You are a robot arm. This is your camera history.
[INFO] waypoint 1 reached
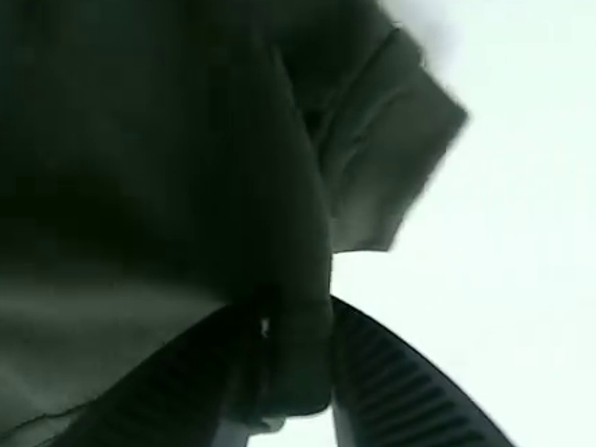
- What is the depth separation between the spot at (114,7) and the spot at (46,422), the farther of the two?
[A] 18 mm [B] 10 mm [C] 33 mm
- C
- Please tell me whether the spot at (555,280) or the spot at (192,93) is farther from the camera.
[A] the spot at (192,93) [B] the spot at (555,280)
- B
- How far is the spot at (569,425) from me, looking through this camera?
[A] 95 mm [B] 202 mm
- B
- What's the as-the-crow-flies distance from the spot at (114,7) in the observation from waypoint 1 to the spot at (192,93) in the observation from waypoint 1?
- 24 mm.
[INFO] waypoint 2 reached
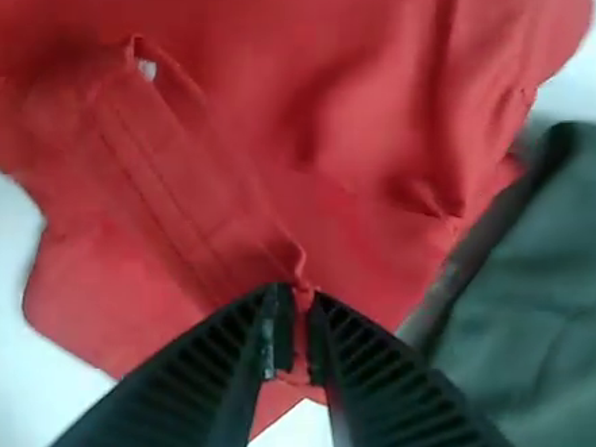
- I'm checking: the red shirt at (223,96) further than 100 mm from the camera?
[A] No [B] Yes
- B
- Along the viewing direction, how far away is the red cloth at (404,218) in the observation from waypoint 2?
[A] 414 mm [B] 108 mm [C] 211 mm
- C
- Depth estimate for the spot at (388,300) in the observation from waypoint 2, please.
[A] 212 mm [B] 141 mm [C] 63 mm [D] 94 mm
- A
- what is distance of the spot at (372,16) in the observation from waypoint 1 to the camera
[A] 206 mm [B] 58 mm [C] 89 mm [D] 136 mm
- D
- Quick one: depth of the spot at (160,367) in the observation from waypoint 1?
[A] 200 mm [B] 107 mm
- B
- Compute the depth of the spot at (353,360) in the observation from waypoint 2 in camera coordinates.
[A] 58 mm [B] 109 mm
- B
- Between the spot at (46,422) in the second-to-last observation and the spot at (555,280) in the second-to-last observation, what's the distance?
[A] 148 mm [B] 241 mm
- A
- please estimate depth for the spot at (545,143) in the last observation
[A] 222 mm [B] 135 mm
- A
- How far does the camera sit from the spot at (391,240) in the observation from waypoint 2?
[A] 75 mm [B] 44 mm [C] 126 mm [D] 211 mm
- D
